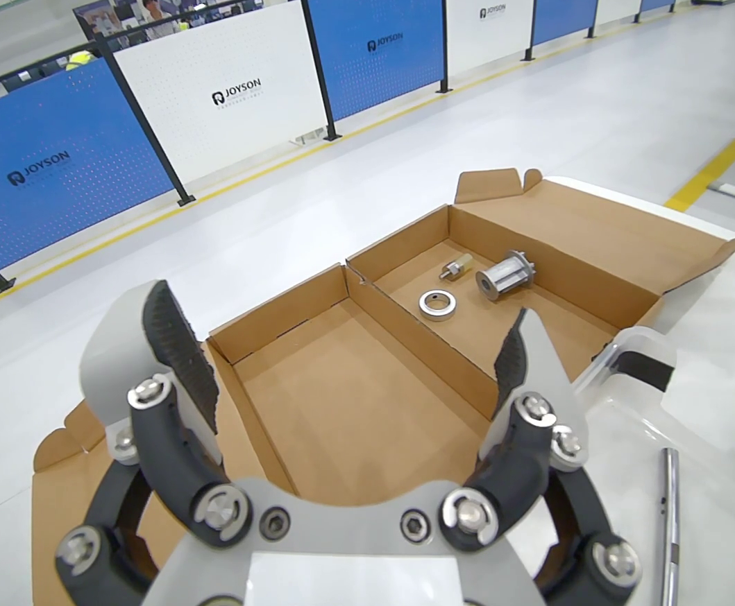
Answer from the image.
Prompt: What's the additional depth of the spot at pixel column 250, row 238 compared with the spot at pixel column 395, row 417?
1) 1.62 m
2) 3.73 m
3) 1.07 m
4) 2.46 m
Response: 1

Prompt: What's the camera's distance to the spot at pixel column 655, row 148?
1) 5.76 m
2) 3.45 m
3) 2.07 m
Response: 3

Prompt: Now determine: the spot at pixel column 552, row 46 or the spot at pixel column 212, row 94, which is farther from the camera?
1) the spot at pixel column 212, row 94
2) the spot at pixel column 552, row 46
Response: 2

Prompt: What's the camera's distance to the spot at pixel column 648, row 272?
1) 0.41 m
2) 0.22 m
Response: 1

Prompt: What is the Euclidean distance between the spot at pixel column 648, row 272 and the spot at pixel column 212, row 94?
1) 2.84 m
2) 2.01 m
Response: 1

